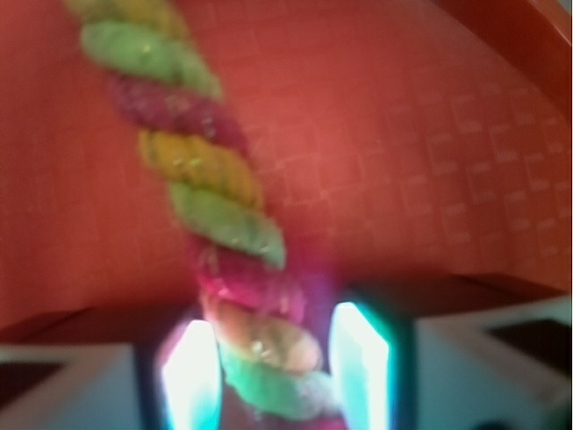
- Find the distance between the spot at (317,94) and the camera. In cm, please. Leave out the unit.
= 6.1
- How far away from the viewer does the spot at (411,26) sit in cm? Leave out the unit.
= 6.2
- What's the camera's distance to the spot at (305,262) in cm? Leave out the unit.
= 6.1
- Estimate the distance between the camera and the spot at (252,111). In cm, please. Leave out the unit.
= 6.0
- Along the viewing direction, how far away is the spot at (391,90) in cm? Leave out the unit.
= 6.2
- Is the spot at (566,239) in excess of 20 centimetres from the lens? Answer yes or no.
= No.
- Estimate the true distance between the spot at (317,94) and the spot at (411,26). In cm, please. Leave out the unit.
= 2.7
